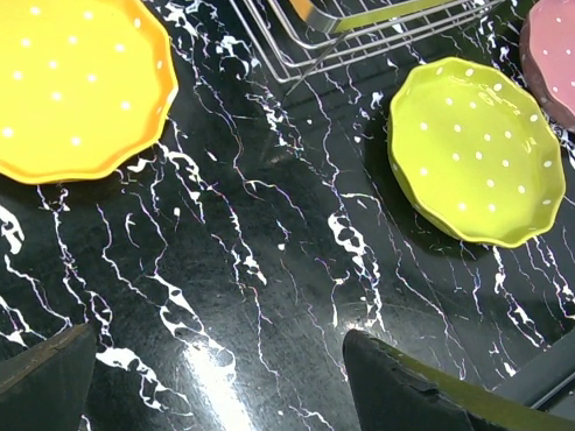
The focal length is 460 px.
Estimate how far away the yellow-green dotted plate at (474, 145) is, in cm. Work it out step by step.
Actual size ≈ 19.3 cm
Edges: (427, 64), (521, 244)
Apparent size = √((521 - 427)² + (244 - 64)²) = 203 px
Distance = focal length × actual size / apparent size = 460 × 19.3 / 203 = 43.7 cm
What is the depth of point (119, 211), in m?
0.350
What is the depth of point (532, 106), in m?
0.456
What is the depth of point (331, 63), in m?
0.436
